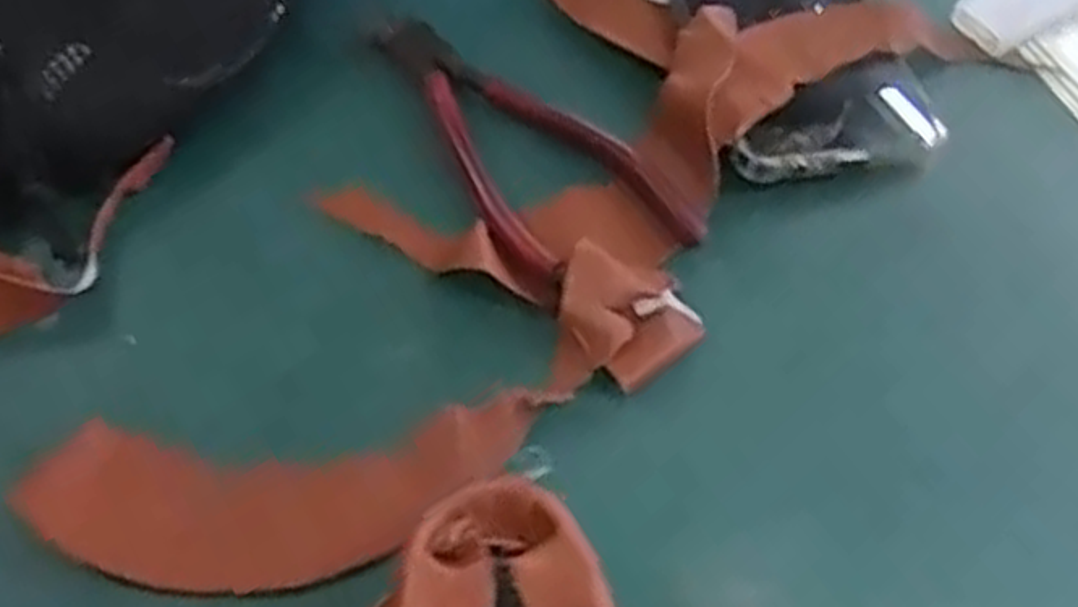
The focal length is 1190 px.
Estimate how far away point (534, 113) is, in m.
0.405
